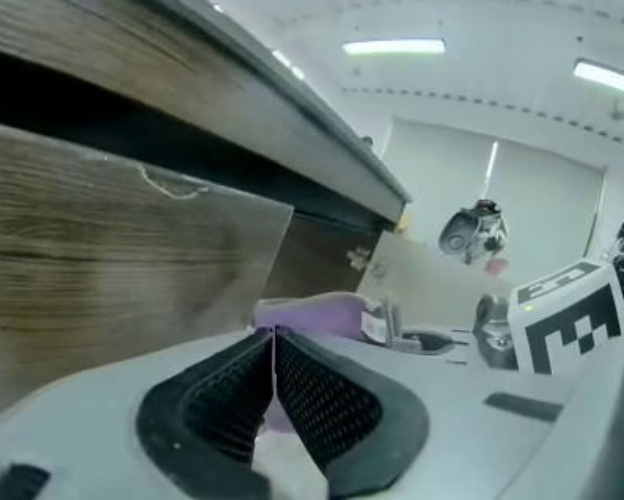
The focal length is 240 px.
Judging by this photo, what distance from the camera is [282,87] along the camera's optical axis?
0.147 meters

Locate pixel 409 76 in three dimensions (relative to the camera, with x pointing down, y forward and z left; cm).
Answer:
(-257.2, 302.3, -160.6)

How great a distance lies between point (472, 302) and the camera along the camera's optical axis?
447 millimetres

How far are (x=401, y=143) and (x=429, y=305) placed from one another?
13.546 ft

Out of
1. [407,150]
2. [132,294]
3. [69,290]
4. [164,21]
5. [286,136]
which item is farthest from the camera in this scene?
[407,150]

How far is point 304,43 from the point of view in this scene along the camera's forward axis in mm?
2858

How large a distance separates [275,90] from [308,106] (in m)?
0.038

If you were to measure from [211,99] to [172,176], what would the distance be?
5.2cm

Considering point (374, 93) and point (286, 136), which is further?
point (374, 93)

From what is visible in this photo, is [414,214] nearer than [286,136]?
No

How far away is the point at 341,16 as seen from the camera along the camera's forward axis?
2031 mm

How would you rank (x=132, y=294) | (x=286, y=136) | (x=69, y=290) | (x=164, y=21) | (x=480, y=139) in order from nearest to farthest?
1. (x=164, y=21)
2. (x=69, y=290)
3. (x=132, y=294)
4. (x=286, y=136)
5. (x=480, y=139)

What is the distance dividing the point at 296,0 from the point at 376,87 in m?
2.171

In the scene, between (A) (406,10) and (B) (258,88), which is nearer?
(B) (258,88)

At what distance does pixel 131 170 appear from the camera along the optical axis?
0.318ft

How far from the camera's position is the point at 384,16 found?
75.15 inches

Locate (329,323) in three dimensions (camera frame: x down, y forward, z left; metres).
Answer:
(0.056, 0.183, -0.014)

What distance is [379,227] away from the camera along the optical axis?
504mm

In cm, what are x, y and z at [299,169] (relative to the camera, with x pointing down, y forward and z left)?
(-7.2, 20.4, 1.0)

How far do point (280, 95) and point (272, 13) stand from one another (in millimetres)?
3739

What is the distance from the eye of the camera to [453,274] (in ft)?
1.530

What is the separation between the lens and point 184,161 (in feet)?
0.423

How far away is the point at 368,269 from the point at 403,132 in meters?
4.163
